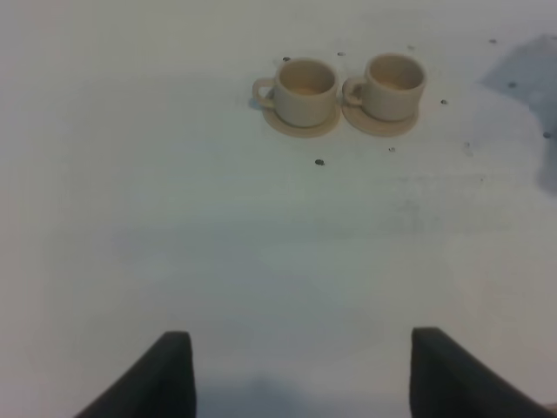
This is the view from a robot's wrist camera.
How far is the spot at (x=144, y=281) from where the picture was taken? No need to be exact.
15 inches
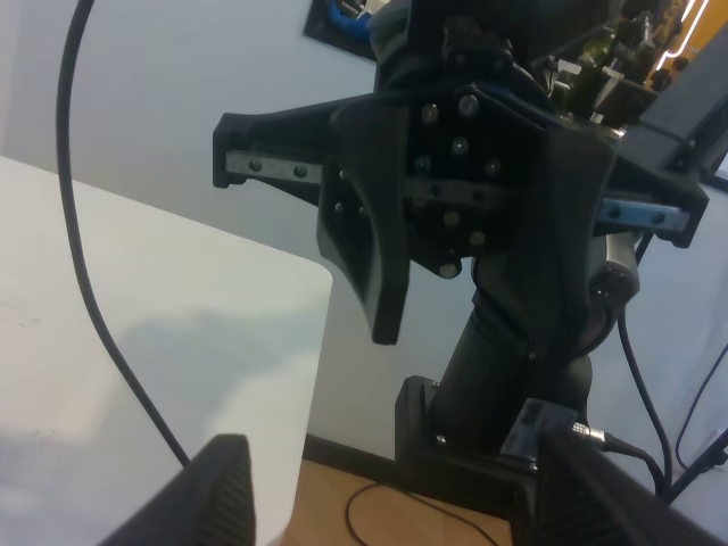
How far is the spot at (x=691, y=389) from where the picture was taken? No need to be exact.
53 inches
